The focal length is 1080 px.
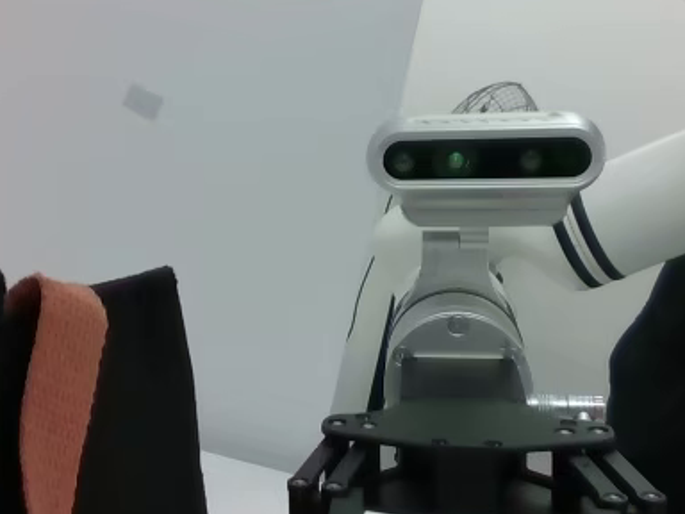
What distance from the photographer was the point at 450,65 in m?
2.158

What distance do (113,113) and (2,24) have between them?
0.394 feet

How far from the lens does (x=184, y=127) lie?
35.04 inches

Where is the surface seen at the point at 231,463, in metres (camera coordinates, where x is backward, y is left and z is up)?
(-0.872, 0.090, -0.166)

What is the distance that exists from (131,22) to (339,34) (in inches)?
6.79

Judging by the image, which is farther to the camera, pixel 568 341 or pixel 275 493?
pixel 568 341

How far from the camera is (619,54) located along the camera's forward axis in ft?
6.993

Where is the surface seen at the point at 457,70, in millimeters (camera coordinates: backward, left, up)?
(-2159, -224, 366)

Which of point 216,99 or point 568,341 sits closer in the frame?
point 216,99

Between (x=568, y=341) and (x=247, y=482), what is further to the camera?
(x=568, y=341)

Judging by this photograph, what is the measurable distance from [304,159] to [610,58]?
1.393 metres

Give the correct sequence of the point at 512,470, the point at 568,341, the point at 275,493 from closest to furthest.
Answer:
1. the point at 512,470
2. the point at 275,493
3. the point at 568,341

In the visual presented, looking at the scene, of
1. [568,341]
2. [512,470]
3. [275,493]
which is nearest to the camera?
[512,470]

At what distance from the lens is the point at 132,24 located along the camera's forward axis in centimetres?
88.3

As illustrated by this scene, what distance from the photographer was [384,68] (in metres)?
0.869

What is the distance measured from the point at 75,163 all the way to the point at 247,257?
166 mm

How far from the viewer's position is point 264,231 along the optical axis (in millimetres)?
895

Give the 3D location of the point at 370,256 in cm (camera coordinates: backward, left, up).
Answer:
(-87.9, -2.2, 0.1)

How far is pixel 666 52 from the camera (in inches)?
83.69

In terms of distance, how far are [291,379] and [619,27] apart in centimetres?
144.4

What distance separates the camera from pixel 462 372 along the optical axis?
1.345 ft

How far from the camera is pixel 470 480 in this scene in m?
0.348

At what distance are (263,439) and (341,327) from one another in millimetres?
117
